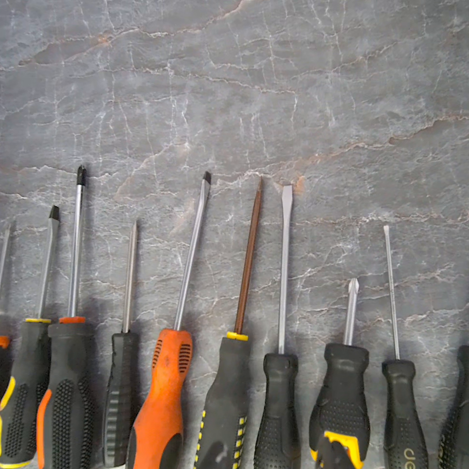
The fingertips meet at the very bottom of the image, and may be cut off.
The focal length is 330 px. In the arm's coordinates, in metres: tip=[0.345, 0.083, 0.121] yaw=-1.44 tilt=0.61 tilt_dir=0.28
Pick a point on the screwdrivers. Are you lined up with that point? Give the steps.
Screwdrivers: pixel (229, 367)
Spot straight below the gripper: (290, 397)
Gap right in the image ~ -0.034 m
Gap up in the image ~ 0.016 m
Image right, in the arm's axes = (cos(yaw), sin(yaw)) = (cos(-1.44), sin(-1.44)) = (0.130, -0.991)
Image up, in the arm's axes = (-sin(yaw), cos(yaw)) = (0.991, 0.130)
Move = gap right * image right + gap up * image up = -0.034 * (0.130, -0.991) + 0.016 * (0.991, 0.130) = (0.011, 0.036) m
New position = tip + move = (0.345, 0.083) + (0.011, 0.036) = (0.356, 0.119) m
Distance to move = sqrt(0.011**2 + 0.036**2) = 0.038 m
Lined up (within 0.02 m)? 0.038 >= 0.02, so no
